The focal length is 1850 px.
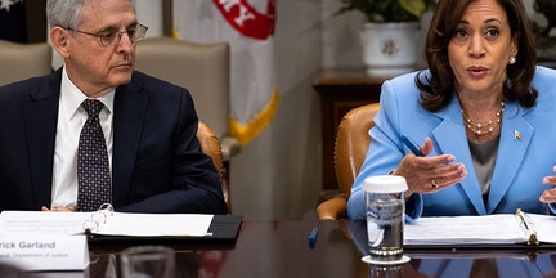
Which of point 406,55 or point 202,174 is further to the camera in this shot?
point 406,55

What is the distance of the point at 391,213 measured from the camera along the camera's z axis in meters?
4.10

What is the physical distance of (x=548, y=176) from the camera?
481 centimetres

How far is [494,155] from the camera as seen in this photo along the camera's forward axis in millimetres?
5312

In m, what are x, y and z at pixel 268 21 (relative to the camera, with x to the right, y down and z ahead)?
(-0.05, -0.57, 9.02)

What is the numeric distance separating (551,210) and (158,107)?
141 cm

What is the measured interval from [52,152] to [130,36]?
48 cm

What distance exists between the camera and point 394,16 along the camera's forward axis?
883 centimetres

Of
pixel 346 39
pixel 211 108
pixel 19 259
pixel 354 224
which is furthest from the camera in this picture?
pixel 346 39

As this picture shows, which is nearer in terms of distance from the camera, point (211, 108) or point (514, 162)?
point (514, 162)

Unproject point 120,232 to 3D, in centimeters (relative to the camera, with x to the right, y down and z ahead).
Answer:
(-38, 22, 446)

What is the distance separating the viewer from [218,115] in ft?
25.3

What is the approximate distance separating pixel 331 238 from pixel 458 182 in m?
0.51

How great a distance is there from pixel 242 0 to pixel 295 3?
719 mm

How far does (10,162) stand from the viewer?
5.52 m

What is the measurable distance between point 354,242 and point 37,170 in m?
1.44

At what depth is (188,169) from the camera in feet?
18.4

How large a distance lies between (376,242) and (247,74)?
4.97 metres

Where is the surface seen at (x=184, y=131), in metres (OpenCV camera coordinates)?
(-0.29, -0.02, 5.77)

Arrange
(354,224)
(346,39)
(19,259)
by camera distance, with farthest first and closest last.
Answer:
(346,39), (354,224), (19,259)

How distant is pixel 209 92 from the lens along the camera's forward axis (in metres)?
7.71

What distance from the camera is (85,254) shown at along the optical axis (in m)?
4.04

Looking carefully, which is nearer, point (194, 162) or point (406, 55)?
point (194, 162)
